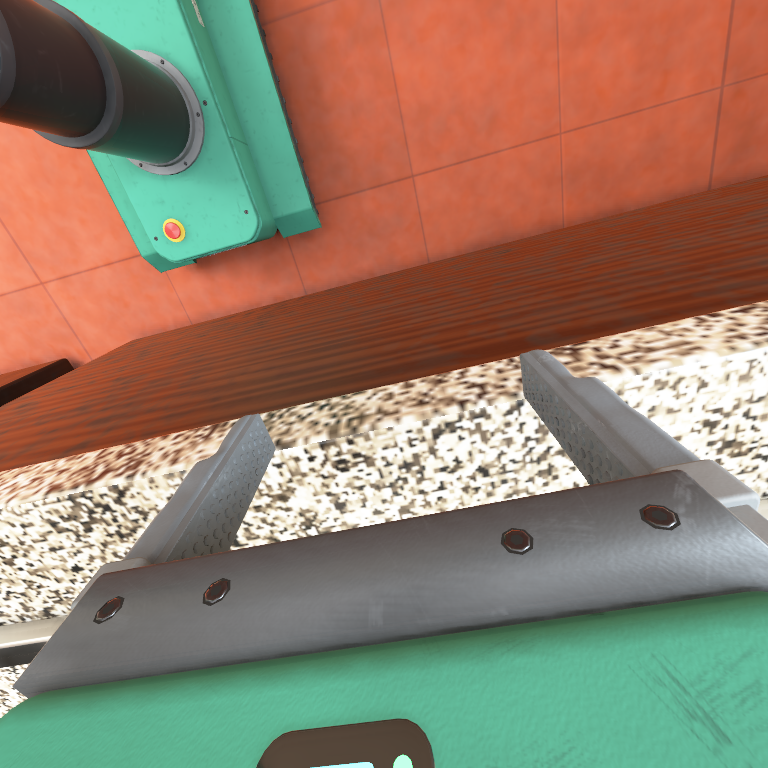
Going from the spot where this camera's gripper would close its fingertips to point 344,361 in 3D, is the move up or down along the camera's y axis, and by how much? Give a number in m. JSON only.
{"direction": "up", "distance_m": 0.038}

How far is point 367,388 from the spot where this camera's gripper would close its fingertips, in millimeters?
222

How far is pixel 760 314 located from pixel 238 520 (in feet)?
0.898

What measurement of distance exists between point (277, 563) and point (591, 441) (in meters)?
0.081

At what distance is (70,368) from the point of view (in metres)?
1.152

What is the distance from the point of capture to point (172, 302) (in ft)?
3.586

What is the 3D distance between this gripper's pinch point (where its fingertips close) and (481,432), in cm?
6.3

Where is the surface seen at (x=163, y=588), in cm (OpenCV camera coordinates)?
(-4.0, 3.7, 6.4)

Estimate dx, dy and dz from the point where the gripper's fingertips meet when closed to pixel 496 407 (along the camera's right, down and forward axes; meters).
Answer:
(0.055, 0.003, 0.029)

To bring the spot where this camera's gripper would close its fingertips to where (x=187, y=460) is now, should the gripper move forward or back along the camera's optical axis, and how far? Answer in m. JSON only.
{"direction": "forward", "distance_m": 0.053}

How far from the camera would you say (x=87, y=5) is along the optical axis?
62.6cm

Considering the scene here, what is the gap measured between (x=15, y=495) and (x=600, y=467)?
0.315m

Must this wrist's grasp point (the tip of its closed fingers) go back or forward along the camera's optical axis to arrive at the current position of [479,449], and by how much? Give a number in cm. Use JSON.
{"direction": "forward", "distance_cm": 4.0}

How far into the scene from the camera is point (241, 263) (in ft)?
3.418

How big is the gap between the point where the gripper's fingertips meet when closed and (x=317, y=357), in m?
0.370

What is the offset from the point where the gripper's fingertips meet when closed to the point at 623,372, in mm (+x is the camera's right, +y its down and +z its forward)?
(116, -14, 23)

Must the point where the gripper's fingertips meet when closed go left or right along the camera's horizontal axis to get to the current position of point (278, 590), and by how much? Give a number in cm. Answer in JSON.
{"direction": "left", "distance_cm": 1.9}

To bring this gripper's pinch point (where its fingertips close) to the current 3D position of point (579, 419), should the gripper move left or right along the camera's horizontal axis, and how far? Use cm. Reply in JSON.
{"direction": "right", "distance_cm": 5.1}

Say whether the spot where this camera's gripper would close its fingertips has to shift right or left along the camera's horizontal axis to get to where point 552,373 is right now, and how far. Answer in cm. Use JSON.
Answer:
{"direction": "right", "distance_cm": 5.5}

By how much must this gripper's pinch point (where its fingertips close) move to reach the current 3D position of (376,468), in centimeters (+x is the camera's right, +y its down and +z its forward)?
(-0.7, 3.8, 4.6)
